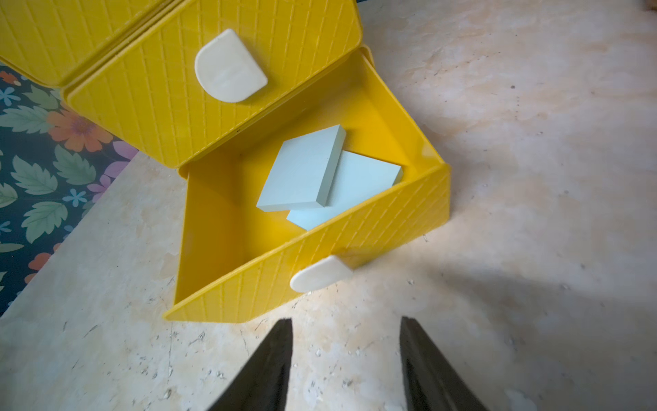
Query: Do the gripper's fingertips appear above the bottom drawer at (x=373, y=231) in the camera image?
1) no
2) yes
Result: 1) no
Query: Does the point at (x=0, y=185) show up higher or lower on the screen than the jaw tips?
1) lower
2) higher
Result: 2) higher
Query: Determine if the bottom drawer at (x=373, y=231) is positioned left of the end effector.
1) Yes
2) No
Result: 2) No
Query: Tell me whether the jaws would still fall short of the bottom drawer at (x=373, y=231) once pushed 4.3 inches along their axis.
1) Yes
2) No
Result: 2) No
